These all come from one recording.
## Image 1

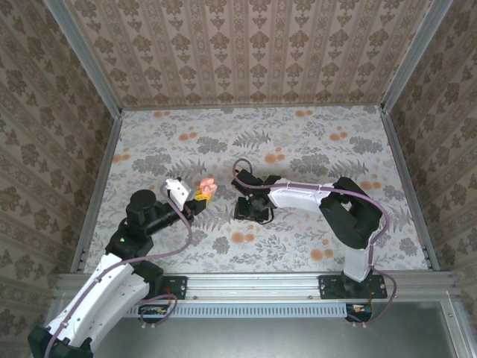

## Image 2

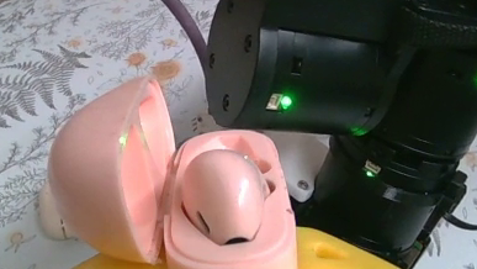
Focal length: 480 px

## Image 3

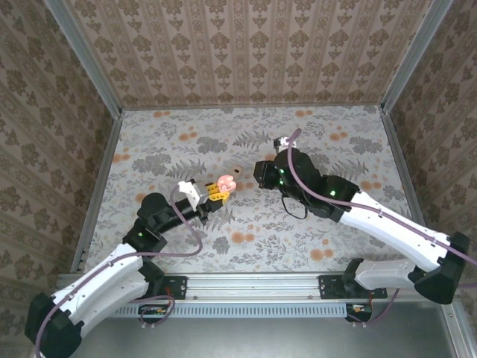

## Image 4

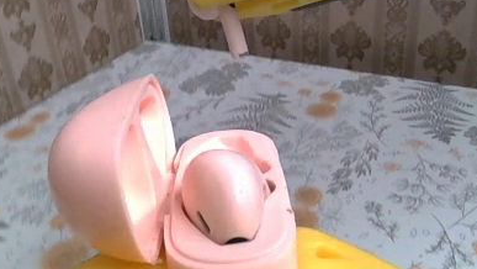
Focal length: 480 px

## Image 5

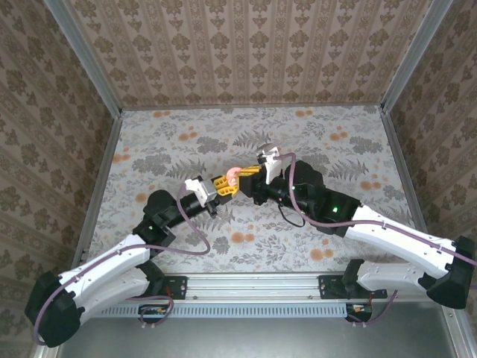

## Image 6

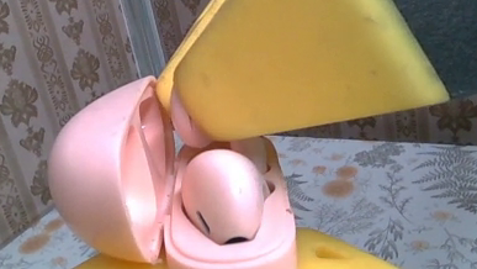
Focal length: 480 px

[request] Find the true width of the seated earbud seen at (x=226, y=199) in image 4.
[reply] 1.3 cm
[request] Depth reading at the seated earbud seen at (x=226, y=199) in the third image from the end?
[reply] 6.7 cm
